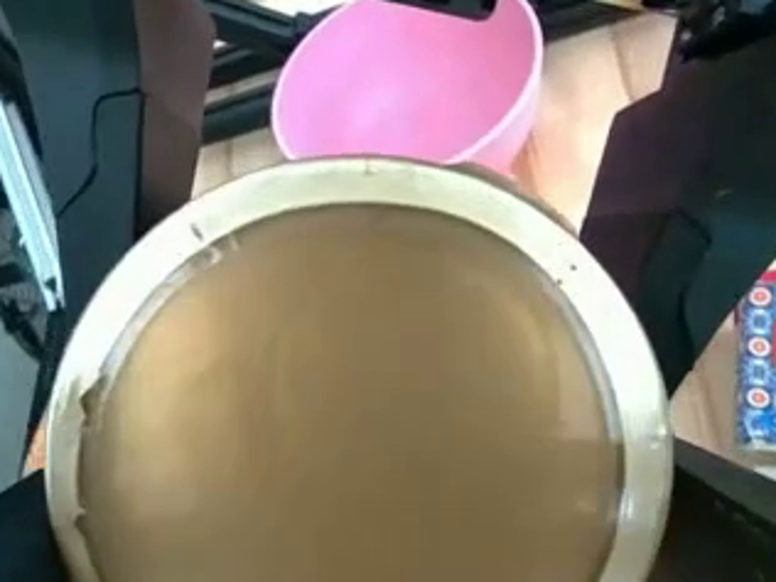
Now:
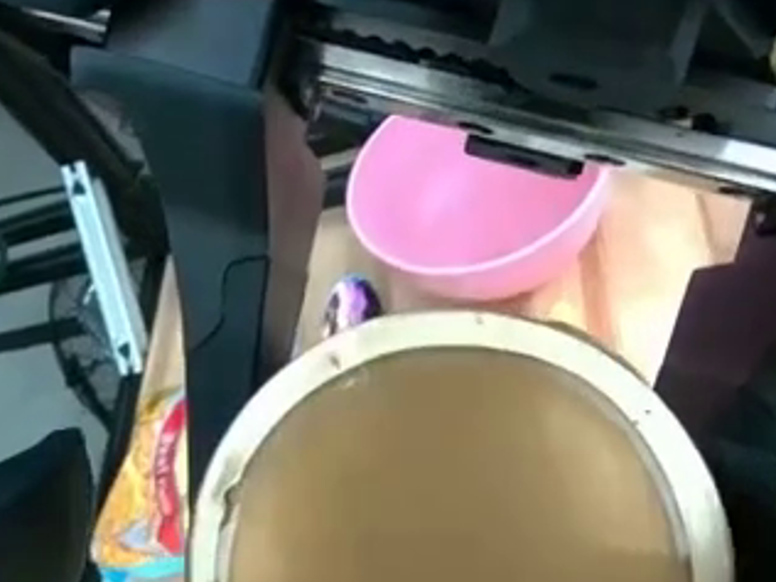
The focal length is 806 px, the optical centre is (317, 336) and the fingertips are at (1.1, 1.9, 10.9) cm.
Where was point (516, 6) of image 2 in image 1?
out of view
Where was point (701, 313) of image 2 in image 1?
[625, 152]
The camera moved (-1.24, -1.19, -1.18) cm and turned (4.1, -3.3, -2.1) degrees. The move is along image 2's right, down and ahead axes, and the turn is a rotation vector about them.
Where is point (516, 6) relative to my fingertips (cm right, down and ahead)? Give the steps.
Same point in image 1: out of view, so can't triangulate
Estimated depth: about 9.8 cm
Right of the camera = (x - centre x) * depth / focal length = (516 - 317) * 9.8 / 806 = 2.4 cm
Down from the camera = (y - centre y) * depth / focal length = (6 - 336) * 9.8 / 806 = -4.0 cm
From the fingertips = (right, down, depth) - fingertips = (2.4, -4.0, 9.8) - (1.1, 1.9, 10.9) = (1.3, -5.9, -1.1) cm
Would the fingertips close on that exact spot? no
